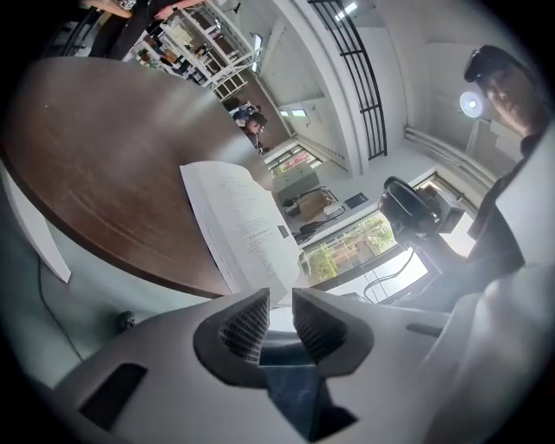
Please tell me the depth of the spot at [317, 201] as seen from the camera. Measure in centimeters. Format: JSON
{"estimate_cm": 278.6}

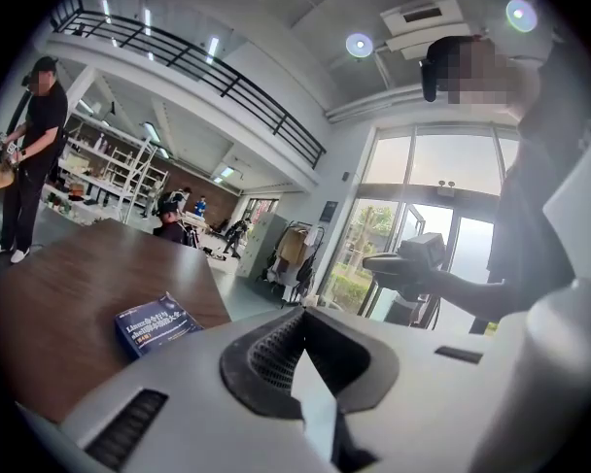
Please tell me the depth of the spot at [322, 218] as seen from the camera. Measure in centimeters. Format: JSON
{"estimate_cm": 279.2}

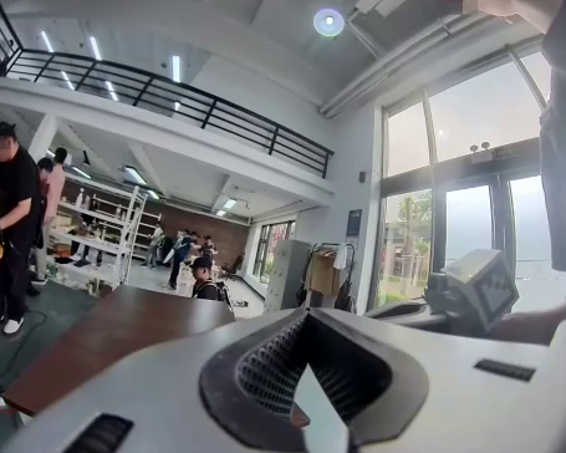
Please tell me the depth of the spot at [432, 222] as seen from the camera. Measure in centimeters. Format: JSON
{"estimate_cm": 197.1}

